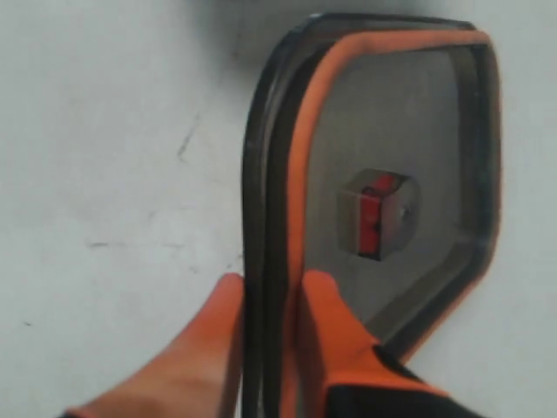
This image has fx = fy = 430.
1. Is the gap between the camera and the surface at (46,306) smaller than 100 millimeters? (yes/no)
No
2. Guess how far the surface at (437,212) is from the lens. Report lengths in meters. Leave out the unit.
0.273
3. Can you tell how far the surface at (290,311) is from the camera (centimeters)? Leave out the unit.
10.8
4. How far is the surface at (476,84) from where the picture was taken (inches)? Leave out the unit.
10.4
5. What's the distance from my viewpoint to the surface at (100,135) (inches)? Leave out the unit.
9.3
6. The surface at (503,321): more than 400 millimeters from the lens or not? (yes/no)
No
